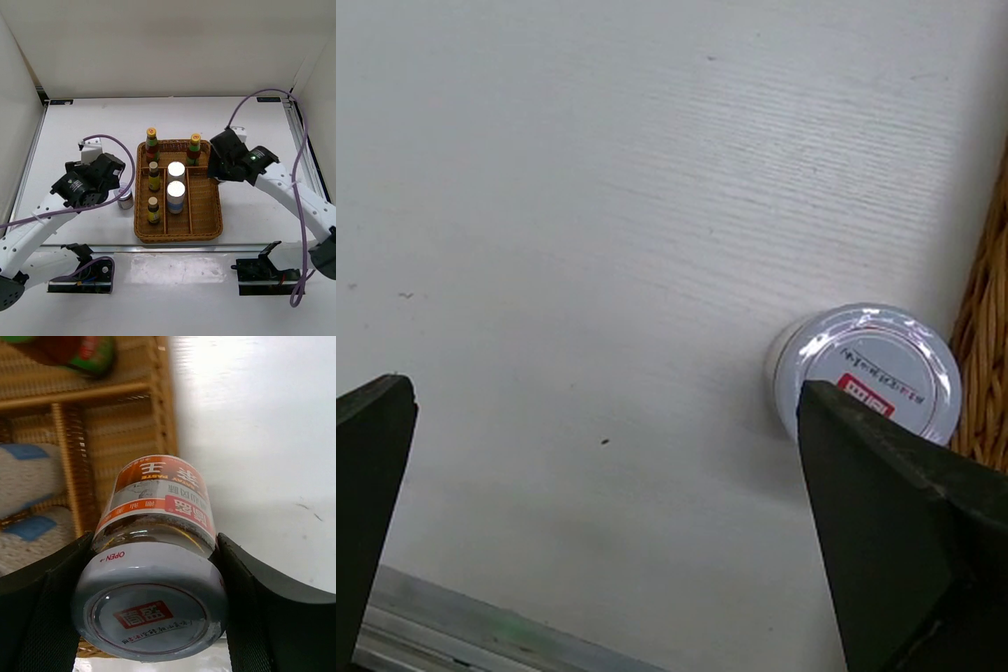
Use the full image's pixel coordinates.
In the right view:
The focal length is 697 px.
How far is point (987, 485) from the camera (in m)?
0.087
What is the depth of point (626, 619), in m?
0.337
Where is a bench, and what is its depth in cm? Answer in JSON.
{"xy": [517, 151], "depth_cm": 35.4}
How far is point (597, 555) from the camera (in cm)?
34.0
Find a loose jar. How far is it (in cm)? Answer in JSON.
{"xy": [865, 372], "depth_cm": 23.5}
